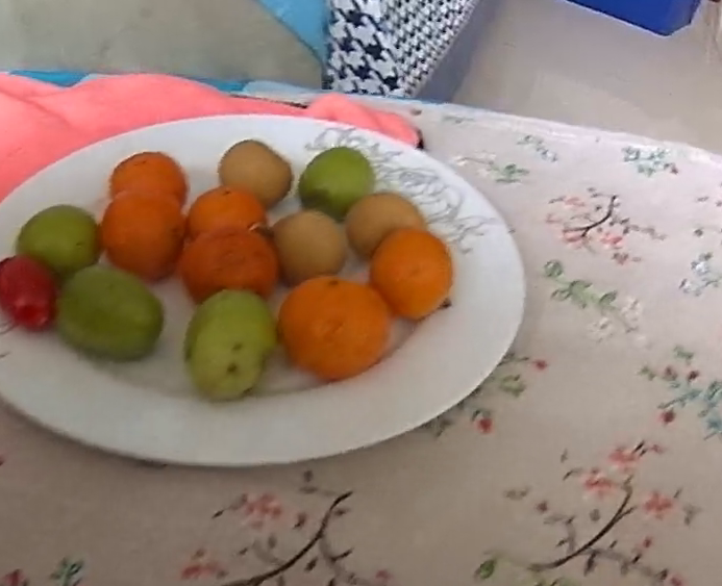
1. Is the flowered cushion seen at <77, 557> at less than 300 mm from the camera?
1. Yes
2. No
1
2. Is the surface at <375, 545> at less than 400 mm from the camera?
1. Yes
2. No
1
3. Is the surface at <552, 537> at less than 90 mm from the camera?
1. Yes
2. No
2
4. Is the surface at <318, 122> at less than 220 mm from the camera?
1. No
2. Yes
1
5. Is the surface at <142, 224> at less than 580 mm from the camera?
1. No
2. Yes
2
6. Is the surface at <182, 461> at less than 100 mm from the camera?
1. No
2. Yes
1
